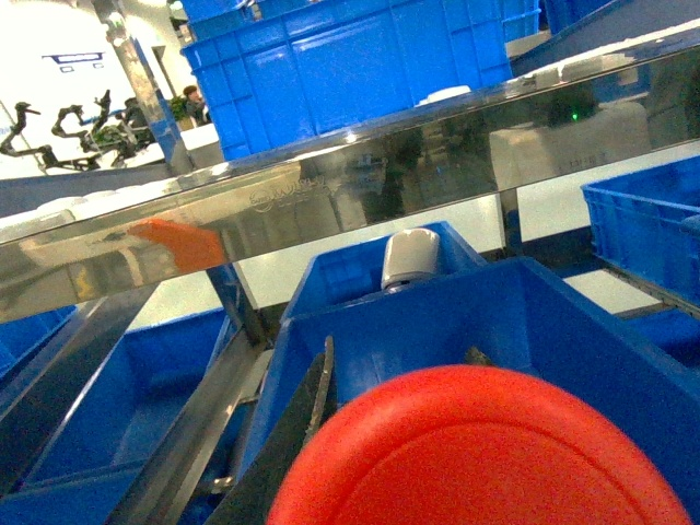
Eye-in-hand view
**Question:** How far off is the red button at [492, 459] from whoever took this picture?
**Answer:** The red button at [492, 459] sits about 6.2 centimeters away.

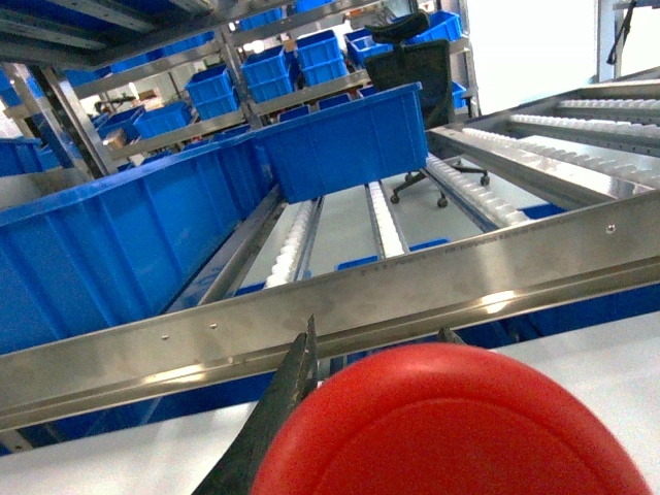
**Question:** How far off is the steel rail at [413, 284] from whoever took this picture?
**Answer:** The steel rail at [413, 284] sits about 41.1 centimeters away.

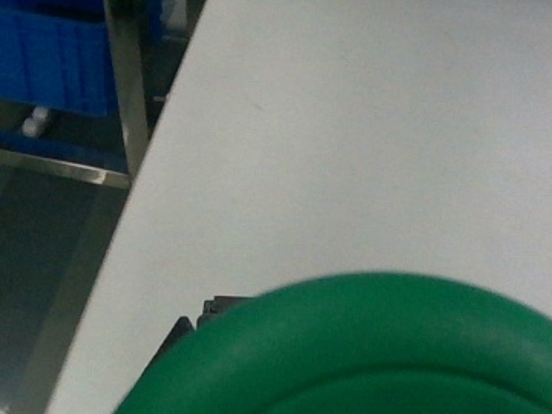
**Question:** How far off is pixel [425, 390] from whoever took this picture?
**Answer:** Pixel [425, 390] sits about 7.1 centimeters away.

